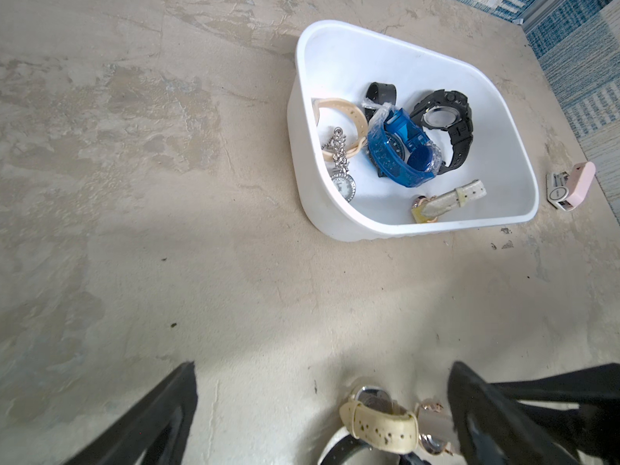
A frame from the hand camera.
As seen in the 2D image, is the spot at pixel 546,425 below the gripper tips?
Yes.
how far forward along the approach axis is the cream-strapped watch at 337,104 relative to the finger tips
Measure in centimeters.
~19.7 cm.
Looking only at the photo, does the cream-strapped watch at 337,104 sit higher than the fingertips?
Yes.
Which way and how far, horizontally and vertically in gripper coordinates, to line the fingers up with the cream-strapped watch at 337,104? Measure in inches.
Right by 0.5 in / up by 2.9 in.
